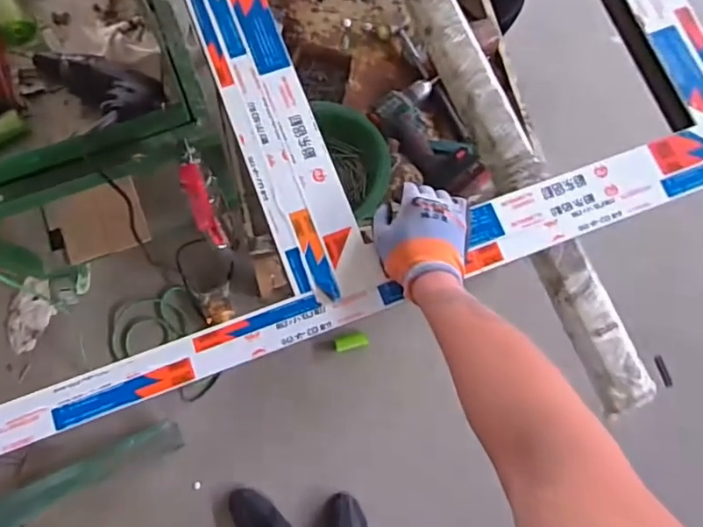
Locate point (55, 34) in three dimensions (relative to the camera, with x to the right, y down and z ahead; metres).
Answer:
(-0.512, -0.397, 0.870)

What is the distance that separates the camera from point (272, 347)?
603 millimetres

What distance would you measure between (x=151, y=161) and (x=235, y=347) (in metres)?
0.412

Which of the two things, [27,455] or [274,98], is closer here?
[274,98]

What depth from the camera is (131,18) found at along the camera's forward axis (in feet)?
2.865

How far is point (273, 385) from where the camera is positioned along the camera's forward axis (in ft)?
4.813

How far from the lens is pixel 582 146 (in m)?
2.138

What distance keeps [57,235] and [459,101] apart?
1.053m

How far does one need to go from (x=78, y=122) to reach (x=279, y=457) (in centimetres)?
97.1

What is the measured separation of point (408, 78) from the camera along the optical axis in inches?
40.52

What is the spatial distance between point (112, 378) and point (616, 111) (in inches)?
78.19

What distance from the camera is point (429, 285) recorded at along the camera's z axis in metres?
0.575

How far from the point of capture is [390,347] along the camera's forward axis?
4.669ft

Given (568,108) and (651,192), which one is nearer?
(651,192)

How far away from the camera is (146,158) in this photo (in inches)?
32.93

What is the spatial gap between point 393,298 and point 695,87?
19.13 inches

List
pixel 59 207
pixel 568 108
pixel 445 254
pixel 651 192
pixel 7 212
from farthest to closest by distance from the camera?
pixel 568 108, pixel 59 207, pixel 7 212, pixel 651 192, pixel 445 254

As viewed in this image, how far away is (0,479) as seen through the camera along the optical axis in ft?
4.039

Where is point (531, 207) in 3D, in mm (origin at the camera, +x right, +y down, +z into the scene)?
(218, -70, 672)

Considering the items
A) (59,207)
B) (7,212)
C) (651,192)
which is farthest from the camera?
(59,207)

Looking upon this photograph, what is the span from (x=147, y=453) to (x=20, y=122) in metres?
0.787

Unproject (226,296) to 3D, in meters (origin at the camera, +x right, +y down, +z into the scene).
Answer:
(-0.349, 0.089, 1.471)
